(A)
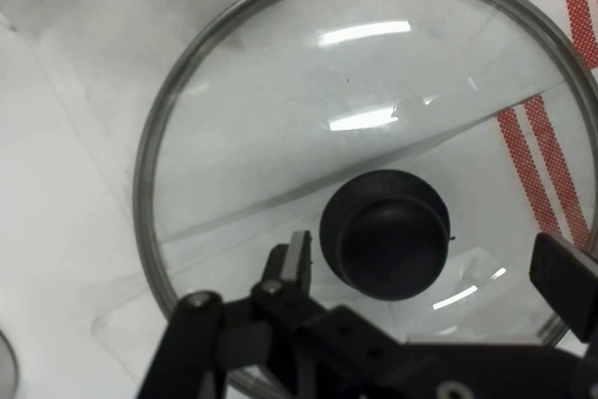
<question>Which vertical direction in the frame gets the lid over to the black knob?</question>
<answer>down</answer>
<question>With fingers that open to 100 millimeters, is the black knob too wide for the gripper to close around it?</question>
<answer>nope</answer>
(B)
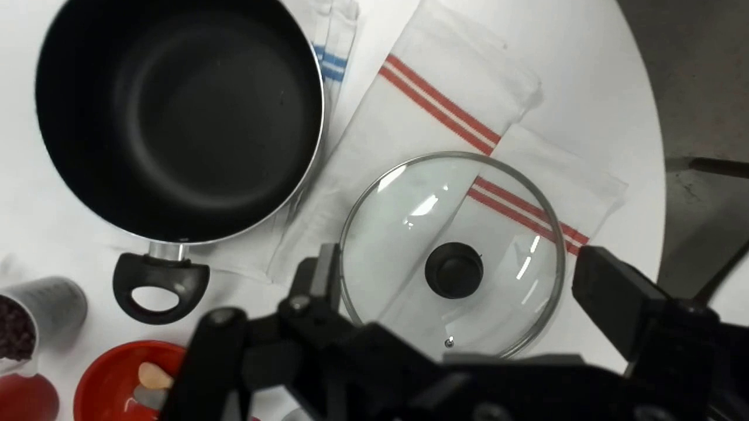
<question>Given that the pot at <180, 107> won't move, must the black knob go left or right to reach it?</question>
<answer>left</answer>
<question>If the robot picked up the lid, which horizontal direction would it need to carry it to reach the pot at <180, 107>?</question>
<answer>left</answer>
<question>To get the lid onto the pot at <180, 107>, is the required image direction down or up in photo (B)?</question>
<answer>up</answer>
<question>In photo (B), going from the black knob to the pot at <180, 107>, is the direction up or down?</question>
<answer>up</answer>
